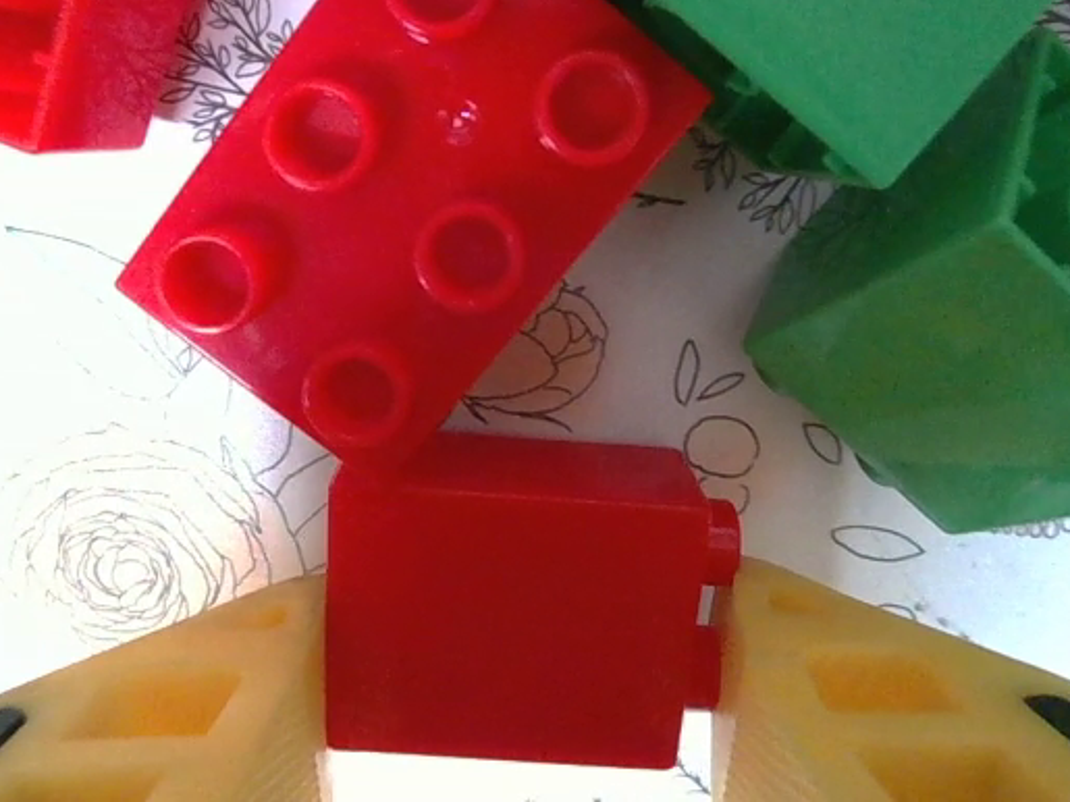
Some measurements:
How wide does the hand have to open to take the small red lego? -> Around 3.8 cm.
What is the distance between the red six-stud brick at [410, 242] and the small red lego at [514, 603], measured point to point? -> Around 3.7 cm.
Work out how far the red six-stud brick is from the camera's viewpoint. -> Around 7.2 cm.
